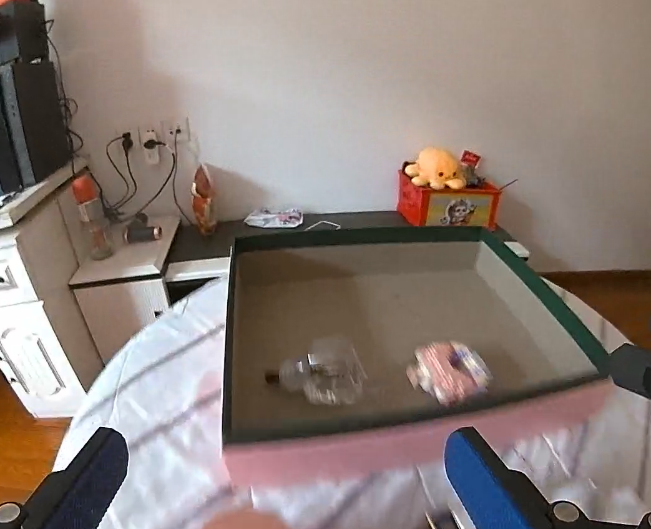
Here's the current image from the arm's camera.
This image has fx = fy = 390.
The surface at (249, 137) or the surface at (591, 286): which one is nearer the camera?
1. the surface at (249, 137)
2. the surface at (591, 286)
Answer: 1.
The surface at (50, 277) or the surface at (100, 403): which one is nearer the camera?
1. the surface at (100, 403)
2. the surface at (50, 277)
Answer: 1.
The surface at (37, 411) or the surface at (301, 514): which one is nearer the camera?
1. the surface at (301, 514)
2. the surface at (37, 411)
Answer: 1.
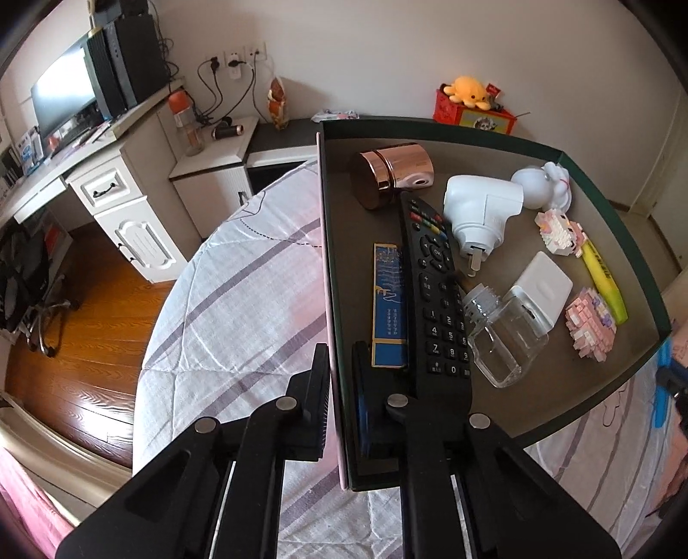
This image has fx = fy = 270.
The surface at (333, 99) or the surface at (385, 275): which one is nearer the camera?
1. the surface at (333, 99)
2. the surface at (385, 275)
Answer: 2.
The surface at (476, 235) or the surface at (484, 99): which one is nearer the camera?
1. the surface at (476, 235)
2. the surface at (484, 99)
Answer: 1.
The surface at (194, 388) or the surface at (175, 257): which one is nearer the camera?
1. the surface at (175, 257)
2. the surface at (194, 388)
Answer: 2.
